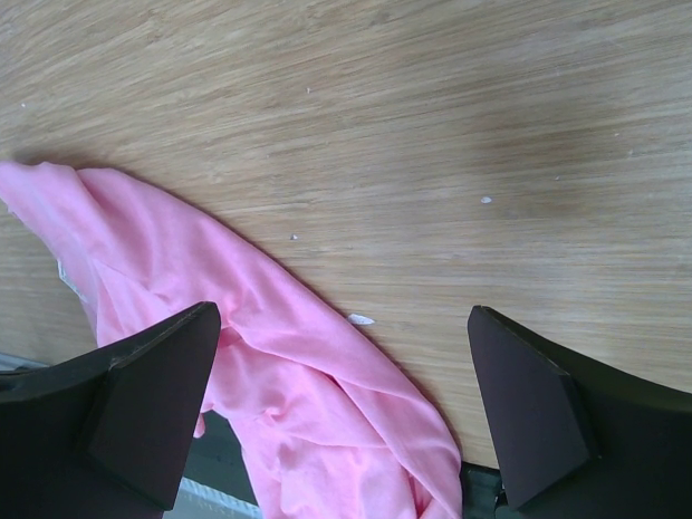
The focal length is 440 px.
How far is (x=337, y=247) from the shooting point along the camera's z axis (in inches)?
9.63

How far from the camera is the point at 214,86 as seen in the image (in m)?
0.24

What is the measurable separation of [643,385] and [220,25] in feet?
0.79

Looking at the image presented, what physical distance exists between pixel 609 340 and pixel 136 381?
0.19 meters

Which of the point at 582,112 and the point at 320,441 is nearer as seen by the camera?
the point at 582,112

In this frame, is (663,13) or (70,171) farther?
(70,171)

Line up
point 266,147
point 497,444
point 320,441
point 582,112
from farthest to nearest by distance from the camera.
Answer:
point 320,441, point 266,147, point 582,112, point 497,444

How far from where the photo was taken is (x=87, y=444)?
7.5 cm

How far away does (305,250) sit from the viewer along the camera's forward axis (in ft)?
0.84

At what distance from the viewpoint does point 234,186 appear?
26.5 cm

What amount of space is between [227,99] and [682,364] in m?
0.25

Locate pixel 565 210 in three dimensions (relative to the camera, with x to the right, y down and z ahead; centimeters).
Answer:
(9.1, -2.0, 17.9)

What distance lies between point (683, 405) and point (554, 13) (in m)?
0.15

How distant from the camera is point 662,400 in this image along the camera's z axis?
67 millimetres

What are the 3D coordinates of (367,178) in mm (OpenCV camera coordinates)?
(11, -41, 218)

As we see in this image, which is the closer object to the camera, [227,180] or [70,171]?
[227,180]

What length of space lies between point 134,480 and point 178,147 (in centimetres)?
22.7

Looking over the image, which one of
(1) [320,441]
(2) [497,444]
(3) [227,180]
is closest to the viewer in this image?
(2) [497,444]

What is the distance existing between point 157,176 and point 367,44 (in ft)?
0.58

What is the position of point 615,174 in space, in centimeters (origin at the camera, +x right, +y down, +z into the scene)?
(10.3, -3.3, 16.6)

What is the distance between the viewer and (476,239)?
0.20m

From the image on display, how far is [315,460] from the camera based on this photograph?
30.1 centimetres

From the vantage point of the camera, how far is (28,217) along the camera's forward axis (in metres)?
0.33
